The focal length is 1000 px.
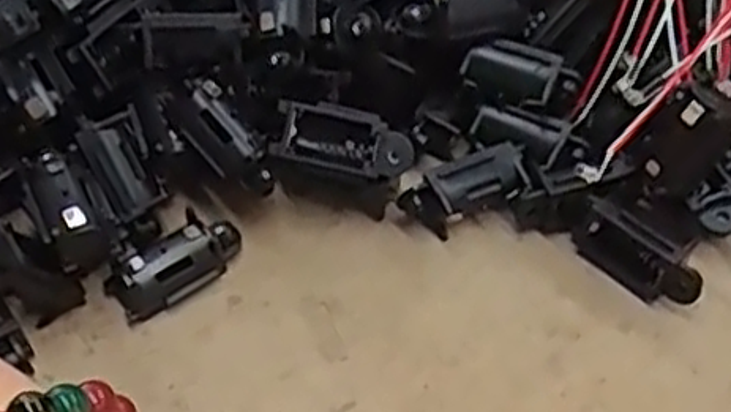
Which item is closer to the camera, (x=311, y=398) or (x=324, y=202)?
(x=311, y=398)

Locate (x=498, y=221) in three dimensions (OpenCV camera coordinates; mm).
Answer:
(37, 4, 280)

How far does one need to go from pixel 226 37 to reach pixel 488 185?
0.264ft

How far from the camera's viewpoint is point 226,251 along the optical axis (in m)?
0.268

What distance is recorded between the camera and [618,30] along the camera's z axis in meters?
0.279

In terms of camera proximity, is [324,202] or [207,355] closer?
[207,355]

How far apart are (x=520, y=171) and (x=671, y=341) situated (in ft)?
0.198

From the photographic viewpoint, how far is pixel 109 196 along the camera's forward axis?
0.868 ft

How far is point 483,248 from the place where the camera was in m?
0.275

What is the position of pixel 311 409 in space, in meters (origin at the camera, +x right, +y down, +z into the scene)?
(-0.013, 0.051, 0.247)

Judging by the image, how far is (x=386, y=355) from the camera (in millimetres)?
255

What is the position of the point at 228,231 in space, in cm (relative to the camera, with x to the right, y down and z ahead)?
(-3.7, 0.7, 27.1)

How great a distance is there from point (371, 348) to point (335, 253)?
3.1 cm

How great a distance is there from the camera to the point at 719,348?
25.6cm

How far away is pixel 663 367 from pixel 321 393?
0.087 meters

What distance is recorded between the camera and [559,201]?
0.886 feet

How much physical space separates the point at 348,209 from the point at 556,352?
0.071 meters

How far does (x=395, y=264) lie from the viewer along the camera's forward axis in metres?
0.272

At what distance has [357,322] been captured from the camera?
0.262 meters
